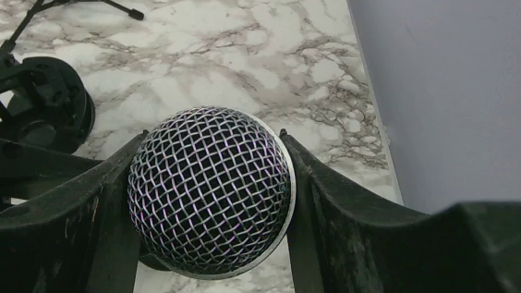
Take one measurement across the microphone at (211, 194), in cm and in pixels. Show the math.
Actual span ≈ 5.1 cm
Endpoints: (211, 106), (211, 278)
Span in pixels = 278 - 106 = 172 px
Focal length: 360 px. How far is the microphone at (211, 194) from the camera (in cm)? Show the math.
Distance = focal length * actual span / span in pixels = 360 * 5.1 / 172 = 10.7 cm
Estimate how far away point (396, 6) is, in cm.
58.2
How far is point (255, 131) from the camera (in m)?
0.113
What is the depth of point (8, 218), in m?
0.069
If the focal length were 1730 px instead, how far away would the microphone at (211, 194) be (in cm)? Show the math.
Distance = focal length * actual span / span in pixels = 1730 * 5.1 / 172 = 51.3 cm
